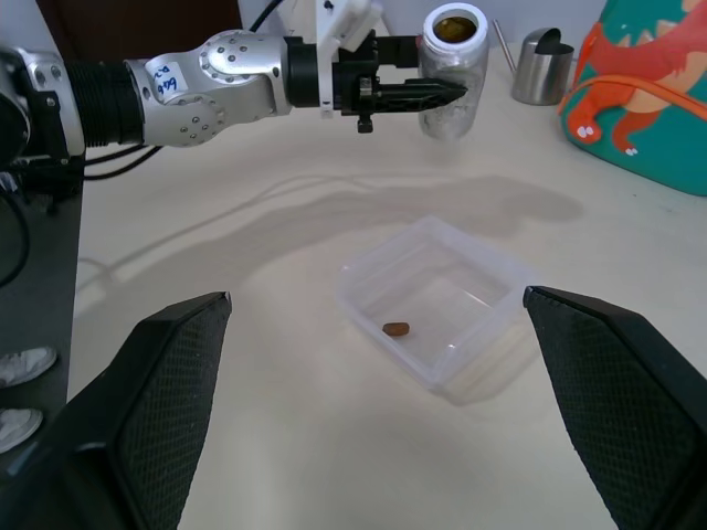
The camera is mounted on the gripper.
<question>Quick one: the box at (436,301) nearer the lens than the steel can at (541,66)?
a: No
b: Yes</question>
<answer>b</answer>
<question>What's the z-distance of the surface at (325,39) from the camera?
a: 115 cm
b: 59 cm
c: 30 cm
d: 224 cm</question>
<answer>c</answer>
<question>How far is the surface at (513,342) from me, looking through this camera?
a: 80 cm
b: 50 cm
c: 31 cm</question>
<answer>c</answer>
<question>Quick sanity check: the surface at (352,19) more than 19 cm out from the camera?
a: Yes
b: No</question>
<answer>a</answer>
